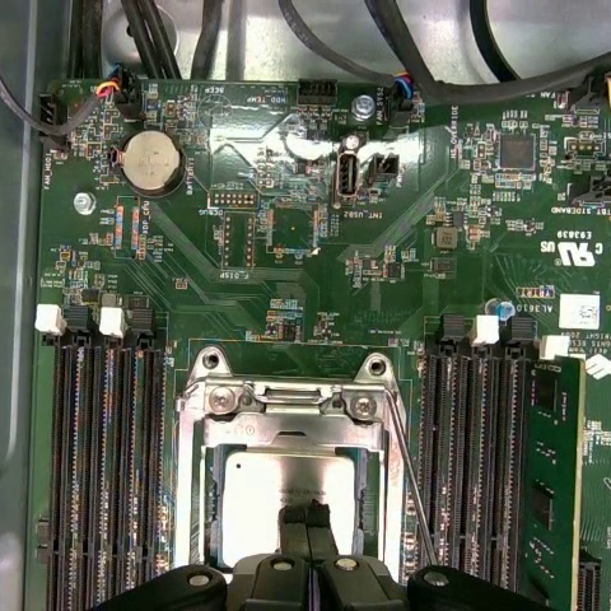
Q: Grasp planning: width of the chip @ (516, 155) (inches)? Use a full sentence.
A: The physical width of the chip @ (516, 155) comes out to 0.4 in.
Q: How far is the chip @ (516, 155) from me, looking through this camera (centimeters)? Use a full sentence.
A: The camera sees the chip @ (516, 155) at a depth of 16.7 cm.
